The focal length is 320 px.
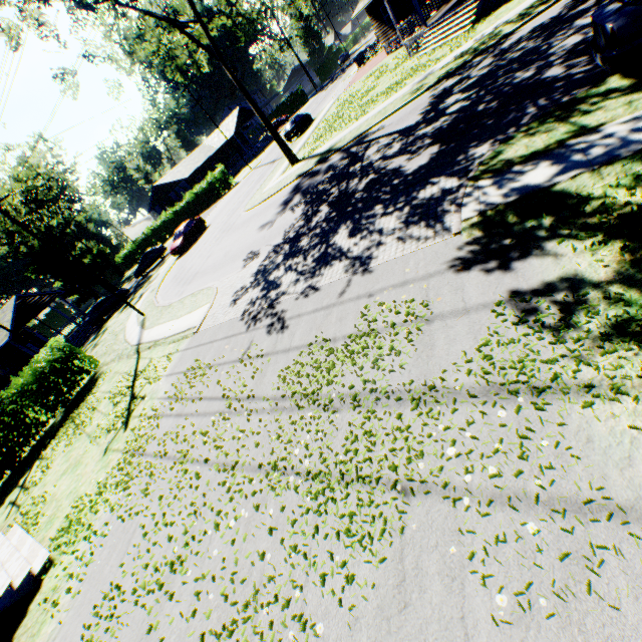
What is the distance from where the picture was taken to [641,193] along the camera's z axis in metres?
4.46

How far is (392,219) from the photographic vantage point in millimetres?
8500

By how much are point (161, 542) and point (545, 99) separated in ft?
42.0

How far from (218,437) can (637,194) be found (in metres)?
8.35

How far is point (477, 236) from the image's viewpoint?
6078 mm

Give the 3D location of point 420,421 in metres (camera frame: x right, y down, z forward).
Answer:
(1.34, 1.36, 4.32)

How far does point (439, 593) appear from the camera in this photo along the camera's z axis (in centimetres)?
306

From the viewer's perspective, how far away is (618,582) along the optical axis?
8.08 feet

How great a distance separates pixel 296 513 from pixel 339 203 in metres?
10.5

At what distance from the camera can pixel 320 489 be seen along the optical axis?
14.9ft

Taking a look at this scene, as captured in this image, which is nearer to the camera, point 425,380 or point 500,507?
point 500,507

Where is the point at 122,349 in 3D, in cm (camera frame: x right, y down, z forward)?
(-1125, 162, 1823)

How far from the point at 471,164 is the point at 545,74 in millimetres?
3719

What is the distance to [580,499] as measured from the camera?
289cm

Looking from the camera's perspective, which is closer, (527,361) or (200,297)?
(527,361)

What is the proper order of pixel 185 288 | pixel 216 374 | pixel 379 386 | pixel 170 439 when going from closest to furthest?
1. pixel 379 386
2. pixel 170 439
3. pixel 216 374
4. pixel 185 288

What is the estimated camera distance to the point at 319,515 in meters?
4.31

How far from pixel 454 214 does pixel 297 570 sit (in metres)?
6.86

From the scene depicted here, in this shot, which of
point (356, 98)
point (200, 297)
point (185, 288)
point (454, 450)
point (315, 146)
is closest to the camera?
point (454, 450)

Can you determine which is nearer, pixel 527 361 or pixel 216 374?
pixel 527 361

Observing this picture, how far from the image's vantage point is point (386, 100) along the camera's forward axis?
726 inches

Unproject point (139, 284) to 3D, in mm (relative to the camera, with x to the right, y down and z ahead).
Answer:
(-19813, -4006, 35125)

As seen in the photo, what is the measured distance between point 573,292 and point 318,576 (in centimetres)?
479
